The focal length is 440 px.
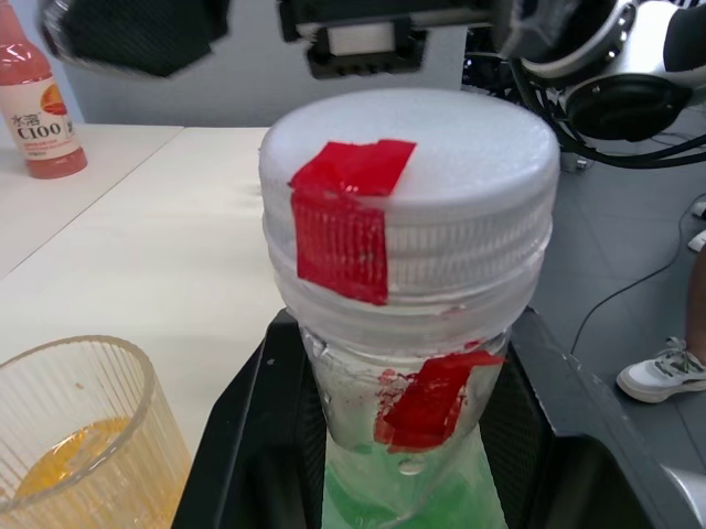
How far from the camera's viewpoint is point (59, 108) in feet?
1.587

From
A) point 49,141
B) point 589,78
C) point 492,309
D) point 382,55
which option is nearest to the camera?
point 492,309

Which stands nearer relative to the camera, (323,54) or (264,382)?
(264,382)

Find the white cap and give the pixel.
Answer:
[409,165]

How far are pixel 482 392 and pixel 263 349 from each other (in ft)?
0.110

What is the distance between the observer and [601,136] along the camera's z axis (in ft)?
0.879

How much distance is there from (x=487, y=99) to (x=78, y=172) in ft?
1.861

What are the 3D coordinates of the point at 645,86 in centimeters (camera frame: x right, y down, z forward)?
(16.3, -9.6, 23.6)

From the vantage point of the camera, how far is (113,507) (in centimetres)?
14.7

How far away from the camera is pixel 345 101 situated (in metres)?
0.068

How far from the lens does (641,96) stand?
0.239 m

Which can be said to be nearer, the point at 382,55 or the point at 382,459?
the point at 382,459

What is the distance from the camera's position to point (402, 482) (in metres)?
0.072

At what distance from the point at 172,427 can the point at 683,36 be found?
1.024ft

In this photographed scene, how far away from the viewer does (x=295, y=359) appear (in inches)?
2.55

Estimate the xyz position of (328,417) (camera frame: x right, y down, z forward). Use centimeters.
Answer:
(-0.4, 2.5, 6.9)

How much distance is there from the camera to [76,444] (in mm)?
182

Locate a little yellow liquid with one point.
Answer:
(62, 468)

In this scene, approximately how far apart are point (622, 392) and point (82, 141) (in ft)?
4.126
